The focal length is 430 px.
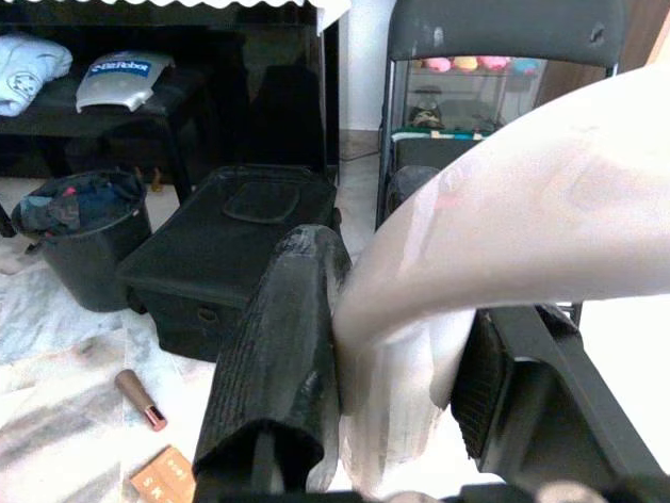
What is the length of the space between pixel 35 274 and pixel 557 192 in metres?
1.401

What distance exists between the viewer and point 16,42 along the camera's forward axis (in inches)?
38.18

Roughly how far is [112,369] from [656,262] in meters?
1.065

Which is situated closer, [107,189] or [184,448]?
[184,448]

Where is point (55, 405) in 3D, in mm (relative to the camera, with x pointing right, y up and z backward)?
(-573, -316, -886)

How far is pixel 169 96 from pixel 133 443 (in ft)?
2.378

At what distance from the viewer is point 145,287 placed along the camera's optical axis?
0.831 metres

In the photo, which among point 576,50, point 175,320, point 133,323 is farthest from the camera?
point 133,323

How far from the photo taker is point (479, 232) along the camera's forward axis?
2.87 inches

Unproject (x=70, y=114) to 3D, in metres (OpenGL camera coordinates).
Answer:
(-0.575, 0.298, -0.931)

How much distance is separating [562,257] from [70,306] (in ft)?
4.089

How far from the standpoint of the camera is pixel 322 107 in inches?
41.89

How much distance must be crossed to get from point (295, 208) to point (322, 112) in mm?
261

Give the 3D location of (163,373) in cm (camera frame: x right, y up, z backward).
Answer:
(-37.3, -26.5, -93.8)

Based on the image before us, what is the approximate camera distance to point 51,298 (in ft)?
3.629

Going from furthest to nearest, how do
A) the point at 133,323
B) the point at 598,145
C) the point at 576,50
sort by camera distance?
1. the point at 133,323
2. the point at 576,50
3. the point at 598,145

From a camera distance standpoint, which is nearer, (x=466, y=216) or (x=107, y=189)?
(x=466, y=216)

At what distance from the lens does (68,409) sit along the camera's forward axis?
0.878 meters

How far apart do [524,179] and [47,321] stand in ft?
4.057

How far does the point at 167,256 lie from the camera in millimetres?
876

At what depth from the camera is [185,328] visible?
35.27 inches

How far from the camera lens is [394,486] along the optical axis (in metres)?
0.091
